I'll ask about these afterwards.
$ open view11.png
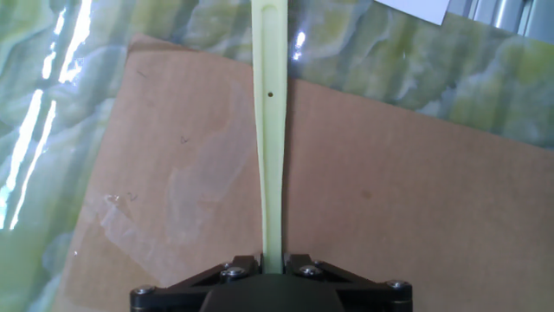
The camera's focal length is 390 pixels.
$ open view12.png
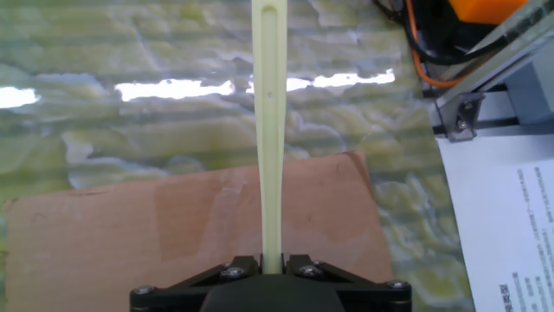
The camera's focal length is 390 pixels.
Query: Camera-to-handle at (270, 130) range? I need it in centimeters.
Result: 15.8cm or so.
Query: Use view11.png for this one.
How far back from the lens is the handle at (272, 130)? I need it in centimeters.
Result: Approximately 26.1cm.
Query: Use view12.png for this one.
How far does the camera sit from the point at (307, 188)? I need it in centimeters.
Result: The camera is 33.8cm from the point at (307, 188).
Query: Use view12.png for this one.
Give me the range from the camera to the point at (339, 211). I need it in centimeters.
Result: That's 33.8cm.
